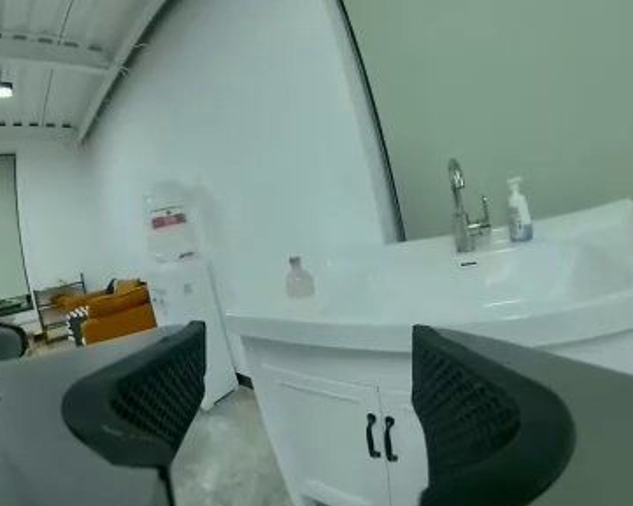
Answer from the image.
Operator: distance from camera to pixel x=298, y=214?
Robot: Around 106.9 cm
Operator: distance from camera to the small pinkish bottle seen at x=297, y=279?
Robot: Around 71.9 cm
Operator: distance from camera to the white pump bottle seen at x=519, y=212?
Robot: Around 59.5 cm
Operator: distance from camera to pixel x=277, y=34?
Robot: Around 90.6 cm
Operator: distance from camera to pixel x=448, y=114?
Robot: Around 80.6 cm
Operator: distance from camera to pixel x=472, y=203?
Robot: Around 83.9 cm
